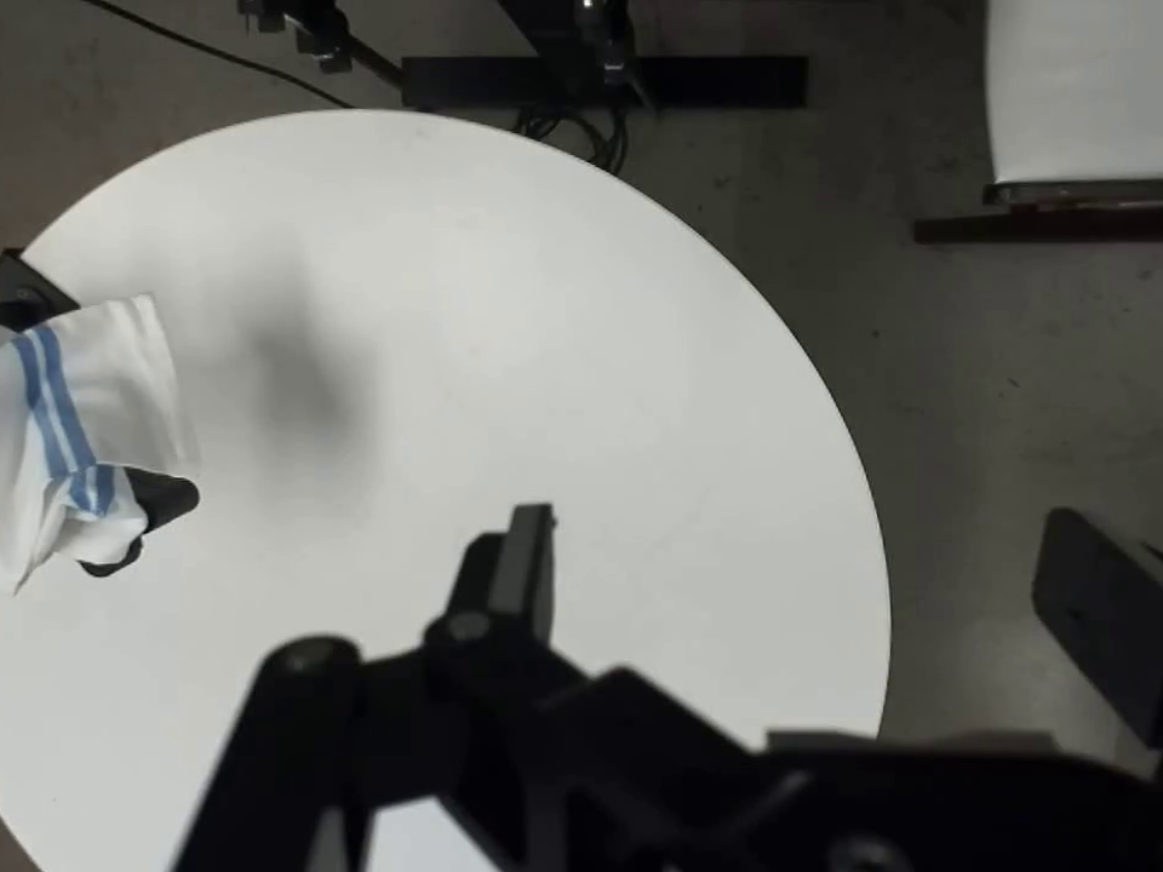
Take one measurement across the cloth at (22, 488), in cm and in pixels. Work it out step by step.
Real size: about 15.6 cm
Opposite edges: (22, 333), (22, 583)
Apparent size = 583 - 333 = 250 px
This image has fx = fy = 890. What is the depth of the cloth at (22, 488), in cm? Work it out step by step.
Distance from the camera = focal length * real size / apparent size = 890 * 15.6 / 250 = 55.5 cm
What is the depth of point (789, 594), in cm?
74.4
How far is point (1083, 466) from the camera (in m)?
1.401
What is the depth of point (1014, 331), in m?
1.376
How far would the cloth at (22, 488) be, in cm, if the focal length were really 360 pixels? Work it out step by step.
Distance from the camera = focal length * real size / apparent size = 360 * 15.6 / 250 = 22.5 cm
